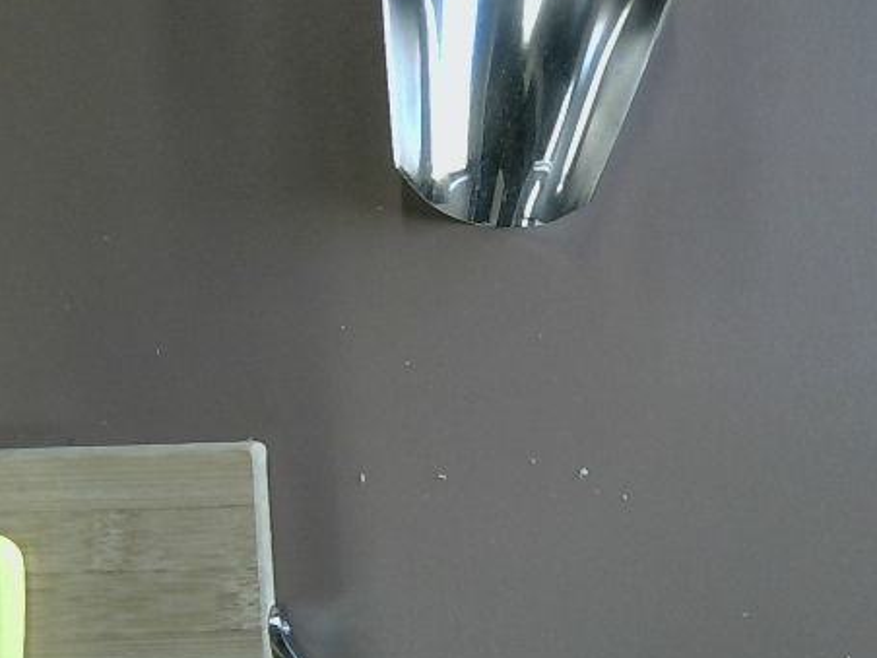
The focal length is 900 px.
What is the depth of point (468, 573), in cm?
32.9
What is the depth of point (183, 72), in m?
0.317
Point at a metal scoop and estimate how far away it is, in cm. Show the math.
Location: (530, 43)
Endpoints: (385, 67), (647, 67)
Apparent size = 647 - 385 = 262 px
Physical size ≈ 8.7 cm
Distance = focal length · physical size / apparent size = 900 · 8.7 / 262 = 29.9 cm
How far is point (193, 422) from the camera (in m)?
0.326
